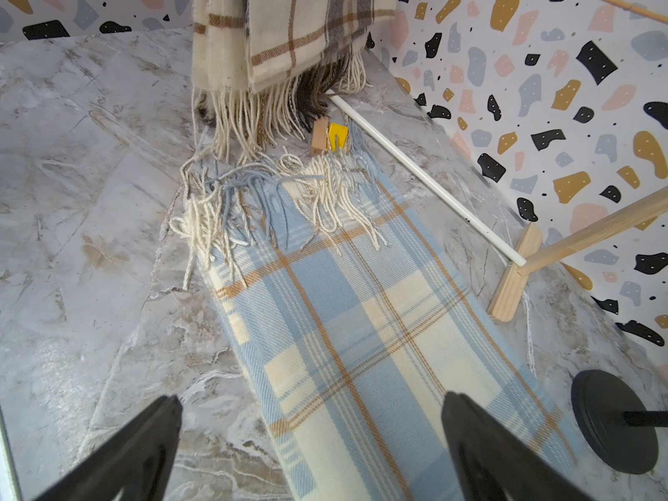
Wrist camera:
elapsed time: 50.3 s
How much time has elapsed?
50.3 s
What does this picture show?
A gripper's view of a blue and cream plaid fringed cloth on a marbled surface, with a second plaid cloth hanging above it and a wooden stand alongside.
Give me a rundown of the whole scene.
A light blue and cream plaid fringed cloth lies on a marble-look surface, with another fringed plaid cloth in cream and brown hanging above its far end. A wooden stand with a white rod is to the right, near a dark round disc. The backdrop is white with a colorful terrazzo-style pattern, and two dark gripper fingers show at the bottom.
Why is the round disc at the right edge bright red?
It isn't red; the round disc is dark grey or black.
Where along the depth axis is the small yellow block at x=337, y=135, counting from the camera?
Around 453 mm
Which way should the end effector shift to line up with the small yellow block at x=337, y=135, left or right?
Right
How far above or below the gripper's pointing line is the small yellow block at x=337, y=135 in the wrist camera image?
38 mm up
